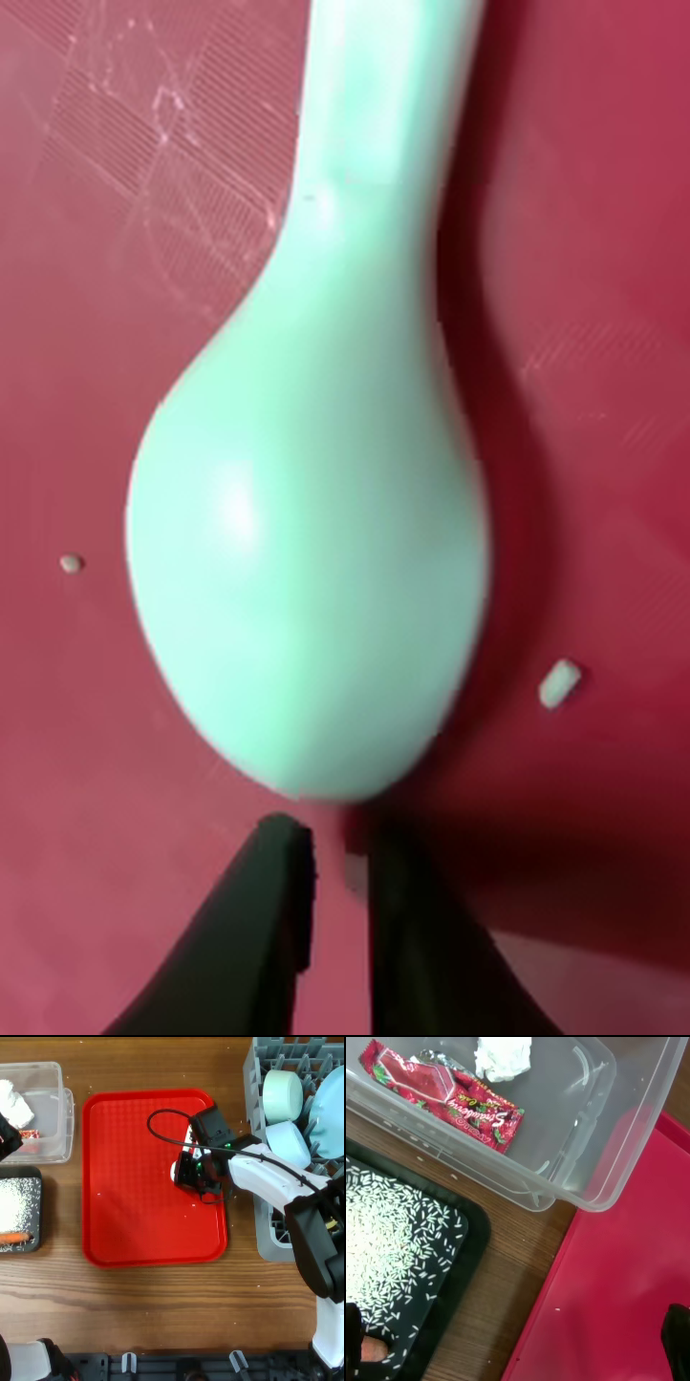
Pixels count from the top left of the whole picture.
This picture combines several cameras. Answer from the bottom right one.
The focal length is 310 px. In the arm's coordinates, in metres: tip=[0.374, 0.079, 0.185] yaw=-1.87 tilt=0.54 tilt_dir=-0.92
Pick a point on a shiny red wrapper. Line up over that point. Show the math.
Shiny red wrapper: pixel (447, 1097)
Where the gripper would land: (442, 1241)
Error right in the picture ≈ 0.002 m
Error up in the picture ≈ 0.125 m
Picture right, in the arm's axes = (cos(yaw), sin(yaw)) = (cos(-1.87), sin(-1.87)) = (-0.295, -0.956)
Picture up, in the arm's axes = (-sin(yaw), cos(yaw)) = (0.956, -0.295)
Move = error right × picture right + error up × picture up = 0.002 × (-0.295, -0.956) + 0.125 × (0.956, -0.295) = (0.119, -0.039) m
Goal = tip + move = (0.374, 0.079) + (0.119, -0.039) = (0.493, 0.040) m
Length of the move = √(0.119² + (-0.039)²) = 0.125 m
Lined up to begin with (within 0.02 m)? 0.125 ≥ 0.02, so no
